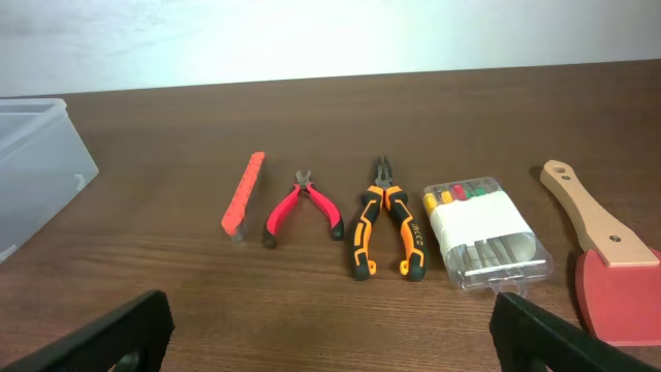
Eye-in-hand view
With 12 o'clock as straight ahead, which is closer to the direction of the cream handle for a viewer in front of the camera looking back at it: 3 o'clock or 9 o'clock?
9 o'clock
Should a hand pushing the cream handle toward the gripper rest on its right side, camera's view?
yes
